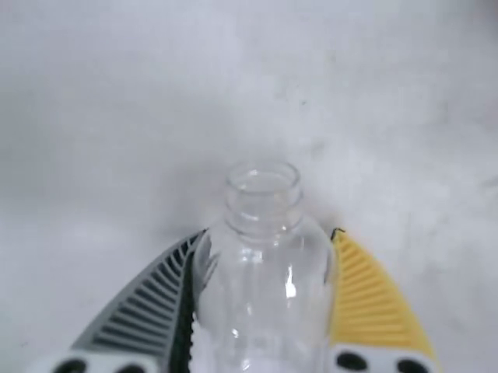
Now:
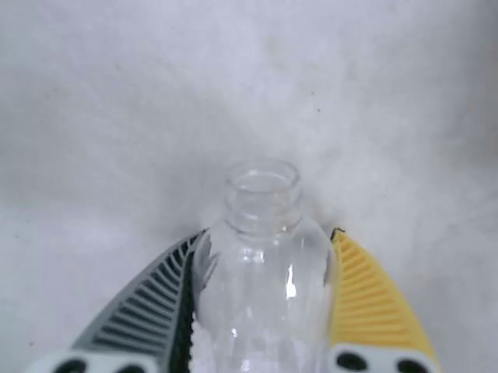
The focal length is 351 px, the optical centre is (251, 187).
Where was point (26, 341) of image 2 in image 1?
[21, 343]
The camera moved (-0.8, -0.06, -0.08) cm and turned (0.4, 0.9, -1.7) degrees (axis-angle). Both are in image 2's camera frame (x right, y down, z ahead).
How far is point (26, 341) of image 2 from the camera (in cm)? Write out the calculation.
In image 1: (21, 343)
Lens distortion: small
Corrected for the turn = (21, 343) rotated by (-0.4, -0.9, 1.7) degrees = (8, 341)
Disparity in x = 8 − 26 = -18 px
Pixels from centre = 8 − 251 = -243 px
Depth = (focal length × move right − pixels from centre × move ahead) ÷ disparity = (351 × (-0.8) − (-243) × (-0.08)) ÷ (-18) = (-280.8 − 19.44) ÷ (-18) = -300.24 ÷ (-18) = 16.7 cm
